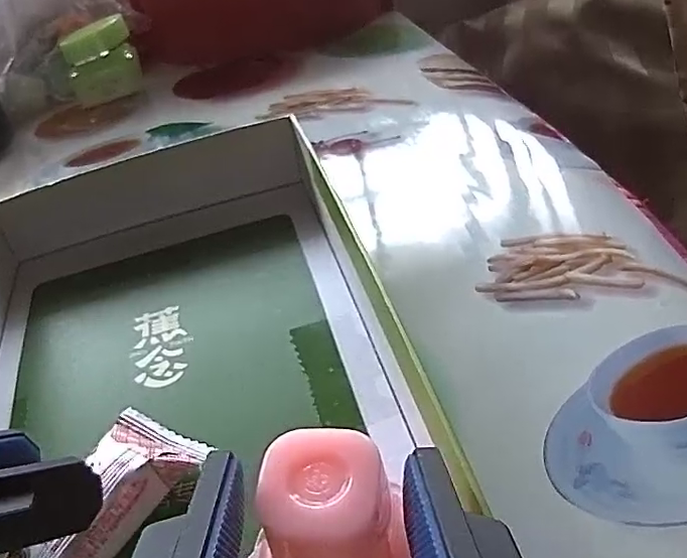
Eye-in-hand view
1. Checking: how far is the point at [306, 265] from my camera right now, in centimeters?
About 24 centimeters.
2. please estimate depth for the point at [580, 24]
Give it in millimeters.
Roughly 552 millimeters from the viewpoint.
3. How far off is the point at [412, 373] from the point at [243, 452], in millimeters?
roughly 58 millimeters
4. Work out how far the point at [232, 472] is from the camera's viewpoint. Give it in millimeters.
About 109 millimeters.
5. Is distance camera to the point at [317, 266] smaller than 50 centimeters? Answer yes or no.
Yes.
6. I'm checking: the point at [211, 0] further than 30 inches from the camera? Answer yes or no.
No.
